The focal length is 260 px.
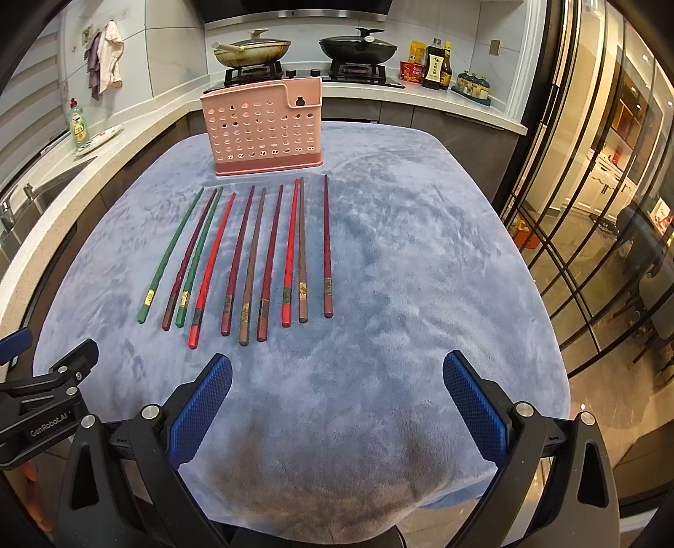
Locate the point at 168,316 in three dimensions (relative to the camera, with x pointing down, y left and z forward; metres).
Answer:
(0.032, 0.167, 0.216)

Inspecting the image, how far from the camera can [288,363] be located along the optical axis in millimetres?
201

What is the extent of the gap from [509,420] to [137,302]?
1.063 ft

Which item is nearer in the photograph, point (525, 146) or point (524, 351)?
point (524, 351)

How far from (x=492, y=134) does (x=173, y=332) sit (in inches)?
46.57

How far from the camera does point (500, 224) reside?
33.1cm

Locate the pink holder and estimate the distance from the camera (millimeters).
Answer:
(262, 131), 336 millimeters

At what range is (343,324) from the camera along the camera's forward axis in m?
0.224

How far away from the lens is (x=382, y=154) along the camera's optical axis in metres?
0.442

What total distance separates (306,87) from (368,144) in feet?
0.598

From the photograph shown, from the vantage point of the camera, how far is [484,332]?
0.221 meters

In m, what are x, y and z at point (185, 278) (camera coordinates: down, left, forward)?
(-0.005, 0.167, 0.250)

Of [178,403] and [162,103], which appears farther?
[162,103]

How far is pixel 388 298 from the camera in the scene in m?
0.241

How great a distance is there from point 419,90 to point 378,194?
818 mm

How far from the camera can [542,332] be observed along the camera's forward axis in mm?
220

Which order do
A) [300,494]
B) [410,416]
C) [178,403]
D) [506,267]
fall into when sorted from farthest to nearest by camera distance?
1. [506,267]
2. [410,416]
3. [300,494]
4. [178,403]

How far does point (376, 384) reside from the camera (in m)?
0.192
